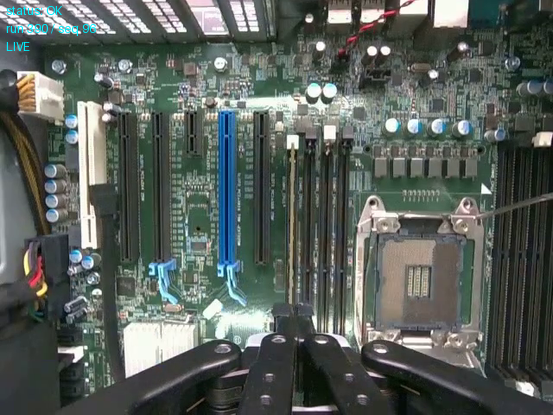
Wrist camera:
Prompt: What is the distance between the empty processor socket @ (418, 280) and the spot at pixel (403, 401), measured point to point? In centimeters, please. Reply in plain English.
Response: Just about 12.3 centimeters.

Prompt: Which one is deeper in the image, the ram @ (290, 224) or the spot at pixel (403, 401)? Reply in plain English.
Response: the ram @ (290, 224)

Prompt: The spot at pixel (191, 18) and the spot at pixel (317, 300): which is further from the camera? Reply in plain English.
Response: The spot at pixel (317, 300) is further.

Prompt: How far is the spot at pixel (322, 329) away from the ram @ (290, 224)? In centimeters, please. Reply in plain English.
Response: Around 6.8 centimeters, point to point.

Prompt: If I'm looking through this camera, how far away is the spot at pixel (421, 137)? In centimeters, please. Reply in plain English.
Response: Looks like 20.1 centimeters.

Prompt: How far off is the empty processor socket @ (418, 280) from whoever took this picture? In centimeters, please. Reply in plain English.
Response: Approximately 20.6 centimeters.

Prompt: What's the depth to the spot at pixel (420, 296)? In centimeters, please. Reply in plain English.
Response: That's 20.6 centimeters.

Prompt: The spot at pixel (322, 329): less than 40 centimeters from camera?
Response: Yes.

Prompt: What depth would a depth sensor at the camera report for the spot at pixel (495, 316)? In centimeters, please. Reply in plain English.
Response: That's 20.1 centimeters.

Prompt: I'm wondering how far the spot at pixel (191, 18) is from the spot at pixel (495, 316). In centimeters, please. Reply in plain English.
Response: About 24.1 centimeters apart.

